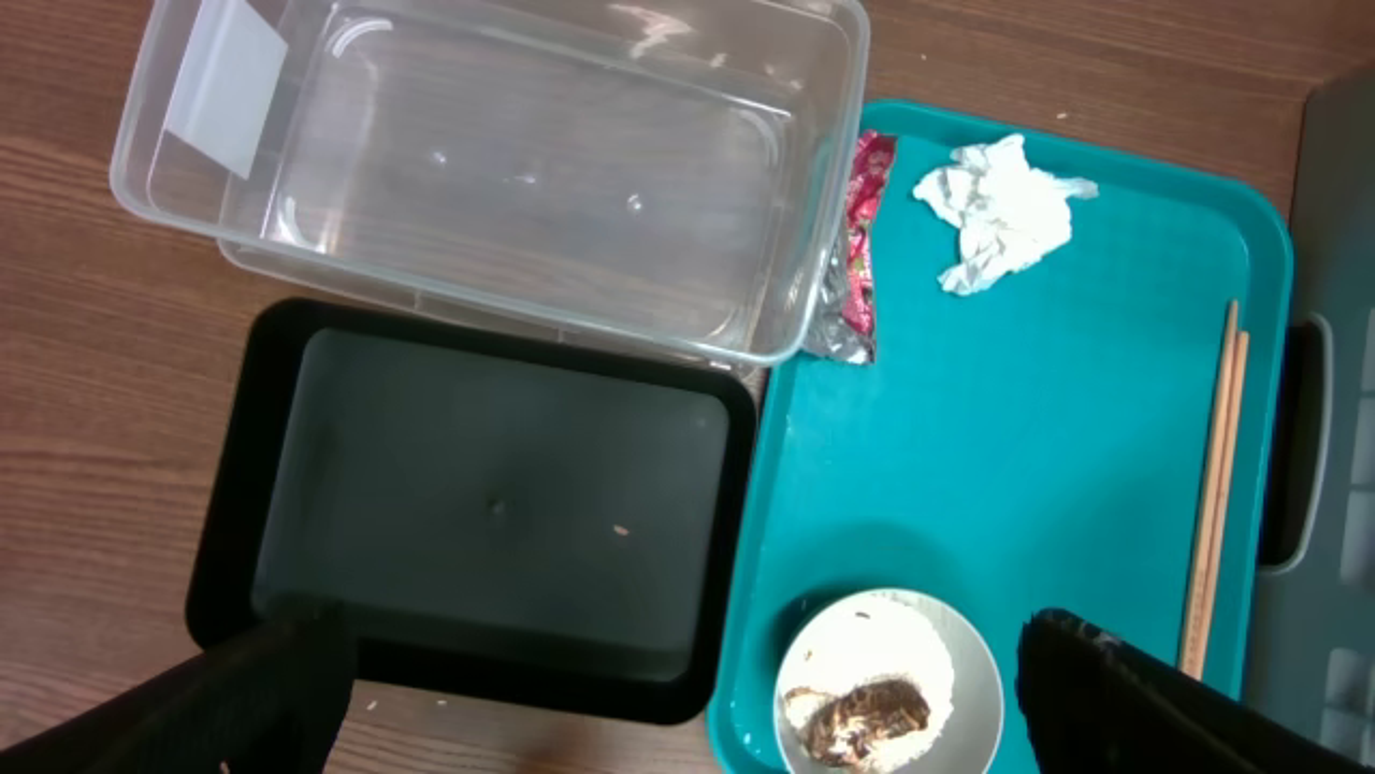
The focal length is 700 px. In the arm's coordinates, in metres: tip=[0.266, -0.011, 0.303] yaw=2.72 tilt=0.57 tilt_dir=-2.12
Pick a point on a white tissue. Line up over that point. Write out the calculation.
White tissue: at (995, 196)
Spot straight below the gripper: (642, 503)
Offset right in the picture ~ 0.200 m
Offset up in the picture ~ 0.178 m
Picture right, in the arm's axes = (cos(yaw), sin(yaw)) = (cos(2.72), sin(2.72)) = (-0.912, 0.409)
Picture up, in the arm's axes = (-sin(yaw), cos(yaw)) = (-0.409, -0.912)
Move = offset right * picture right + offset up * picture up = 0.200 * (-0.912, 0.409) + 0.178 * (-0.409, -0.912) = (-0.255, -0.081) m
New position = tip + move = (0.266, -0.011) + (-0.255, -0.081) = (0.011, -0.092) m
Distance to move = sqrt((-0.255)**2 + (-0.081)**2) = 0.268 m
Already lined up (within 0.02 m)? 0.268 >= 0.02, so no
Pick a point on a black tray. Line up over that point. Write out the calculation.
Black tray: at (480, 482)
Spot straight below the gripper: (642, 503)
Offset right in the picture ~ -0.093 m
Offset up in the picture ~ 0.011 m
Picture right, in the arm's axes = (cos(yaw), sin(yaw)) = (cos(2.72), sin(2.72)) = (-0.912, 0.409)
Picture up, in the arm's axes = (-sin(yaw), cos(yaw)) = (-0.409, -0.912)
Move = offset right * picture right + offset up * picture up = -0.093 * (-0.912, 0.409) + 0.011 * (-0.409, -0.912) = (0.080, -0.048) m
New position = tip + move = (0.266, -0.011) + (0.080, -0.048) = (0.346, -0.059) m
Distance to move = sqrt(0.080**2 + (-0.048)**2) = 0.093 m
Already lined up (within 0.02 m)? 0.093 >= 0.02, so no
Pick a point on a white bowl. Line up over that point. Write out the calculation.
White bowl: at (976, 701)
Spot straight below the gripper: (642, 503)
Offset right in the picture ~ 0.183 m
Offset up in the picture ~ -0.104 m
Picture right, in the arm's axes = (cos(yaw), sin(yaw)) = (cos(2.72), sin(2.72)) = (-0.912, 0.409)
Picture up, in the arm's axes = (-sin(yaw), cos(yaw)) = (-0.409, -0.912)
Move = offset right * picture right + offset up * picture up = 0.183 * (-0.912, 0.409) + (-0.104) * (-0.409, -0.912) = (-0.124, 0.170) m
New position = tip + move = (0.266, -0.011) + (-0.124, 0.170) = (0.142, 0.159) m
Distance to move = sqrt((-0.124)**2 + 0.170**2) = 0.210 m
Already lined up (within 0.02 m)? 0.210 >= 0.02, so no
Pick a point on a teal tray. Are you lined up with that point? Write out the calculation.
Teal tray: at (980, 465)
Spot straight below the gripper: (642, 503)
Offset right in the picture ~ 0.202 m
Offset up in the picture ~ 0.024 m
Picture right, in the arm's axes = (cos(yaw), sin(yaw)) = (cos(2.72), sin(2.72)) = (-0.912, 0.409)
Picture up, in the arm's axes = (-sin(yaw), cos(yaw)) = (-0.409, -0.912)
Move = offset right * picture right + offset up * picture up = 0.202 * (-0.912, 0.409) + 0.024 * (-0.409, -0.912) = (-0.194, 0.061) m
New position = tip + move = (0.266, -0.011) + (-0.194, 0.061) = (0.072, 0.050) m
Distance to move = sqrt((-0.194)**2 + 0.061**2) = 0.203 m
Lined up (within 0.02 m)? 0.203 >= 0.02, so no
